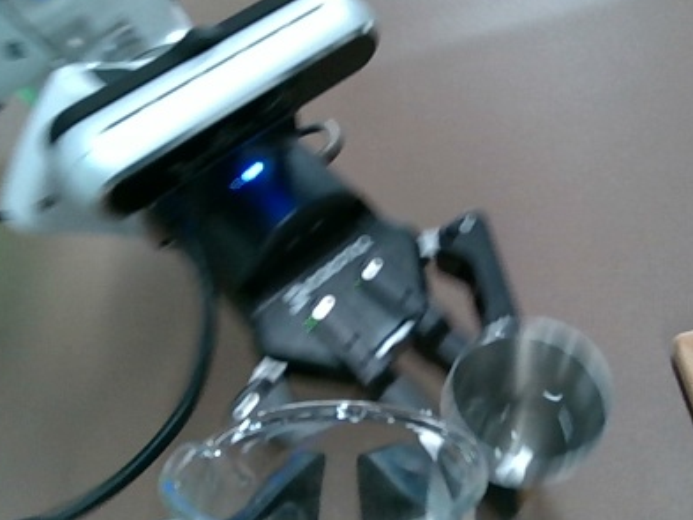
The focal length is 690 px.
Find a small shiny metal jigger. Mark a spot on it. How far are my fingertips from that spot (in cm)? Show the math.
Where the fingertips would meet: pixel (356, 493), depth ≈ 16.4 cm
Small shiny metal jigger: pixel (528, 390), depth ≈ 22.5 cm
Ahead = object depth − fingertip depth = 22.5 − 16.4 = 6.1 cm
Right of the fingertips ≈ 5.3 cm
Down from the fingertips ≈ -1.2 cm
Straight-line distance = √(ahead² + right² + down²) = √(6.1² + 5.3² + (-1.2)²) = 8.2 cm
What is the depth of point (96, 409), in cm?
43.9
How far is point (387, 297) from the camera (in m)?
0.250
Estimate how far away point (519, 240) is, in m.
0.415
